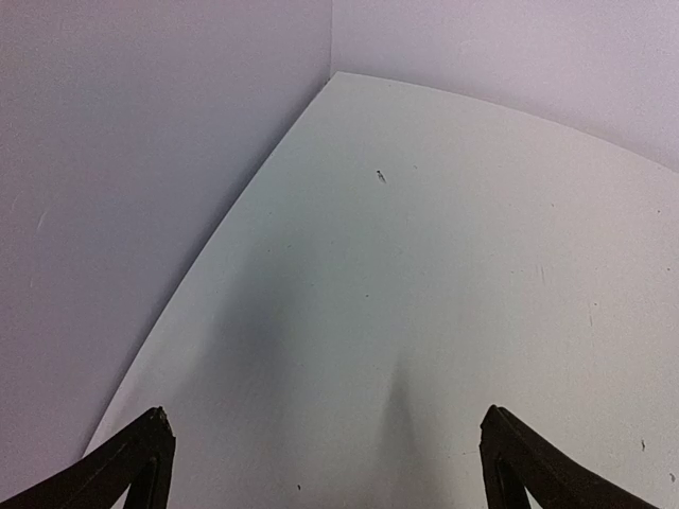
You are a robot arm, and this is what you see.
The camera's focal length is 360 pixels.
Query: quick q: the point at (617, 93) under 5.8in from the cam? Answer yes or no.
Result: no
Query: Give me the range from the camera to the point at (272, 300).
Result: 19.5cm
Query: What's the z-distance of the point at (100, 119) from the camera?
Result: 11.4cm
